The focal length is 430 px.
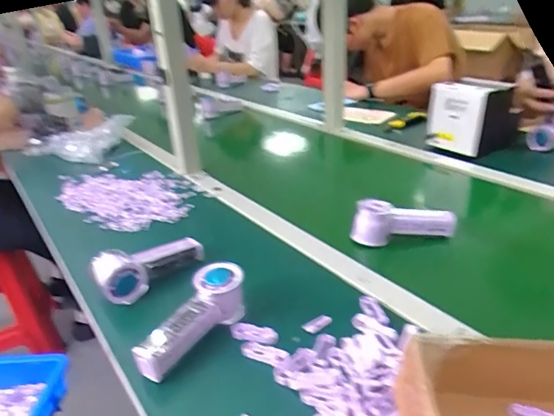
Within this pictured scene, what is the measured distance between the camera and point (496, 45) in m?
2.515

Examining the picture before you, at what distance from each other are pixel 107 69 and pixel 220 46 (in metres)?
0.660

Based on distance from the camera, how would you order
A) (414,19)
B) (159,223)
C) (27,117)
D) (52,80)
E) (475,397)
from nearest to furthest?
(475,397)
(159,223)
(27,117)
(414,19)
(52,80)

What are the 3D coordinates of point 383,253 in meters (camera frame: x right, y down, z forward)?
(0.167, 0.072, 0.676)

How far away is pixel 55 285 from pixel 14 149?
576 millimetres

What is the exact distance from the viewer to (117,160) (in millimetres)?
1006

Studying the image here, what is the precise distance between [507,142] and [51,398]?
3.310ft

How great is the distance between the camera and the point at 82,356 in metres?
1.387

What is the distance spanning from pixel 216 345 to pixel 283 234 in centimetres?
25.8

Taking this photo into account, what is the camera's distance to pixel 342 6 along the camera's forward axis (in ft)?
3.290

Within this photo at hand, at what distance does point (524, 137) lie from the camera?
0.943m

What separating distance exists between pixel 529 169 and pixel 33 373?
1.061m

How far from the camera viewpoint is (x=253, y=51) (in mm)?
1788

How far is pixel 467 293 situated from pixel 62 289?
1.379 m

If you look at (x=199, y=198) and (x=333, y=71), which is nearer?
(x=199, y=198)

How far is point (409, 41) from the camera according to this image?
4.481 ft

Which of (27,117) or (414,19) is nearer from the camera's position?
(27,117)

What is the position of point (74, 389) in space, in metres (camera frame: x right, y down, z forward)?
(-0.594, 0.534, 1.263)

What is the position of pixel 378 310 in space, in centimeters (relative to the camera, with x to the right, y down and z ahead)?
(12.3, 12.4, 52.0)

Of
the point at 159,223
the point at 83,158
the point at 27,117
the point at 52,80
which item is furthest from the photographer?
the point at 52,80

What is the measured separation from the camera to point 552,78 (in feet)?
2.974

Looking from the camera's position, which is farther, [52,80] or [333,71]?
[52,80]

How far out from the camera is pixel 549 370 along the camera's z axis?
1.183ft
